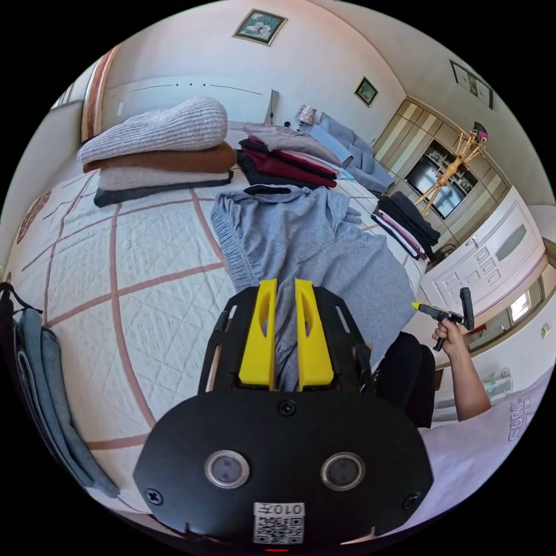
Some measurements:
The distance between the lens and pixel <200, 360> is 192 millimeters.
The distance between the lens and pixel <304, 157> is 465 millimeters.
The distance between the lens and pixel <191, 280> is 252 millimeters.
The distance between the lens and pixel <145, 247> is 250 millimeters.
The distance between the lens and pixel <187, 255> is 275 millimeters.
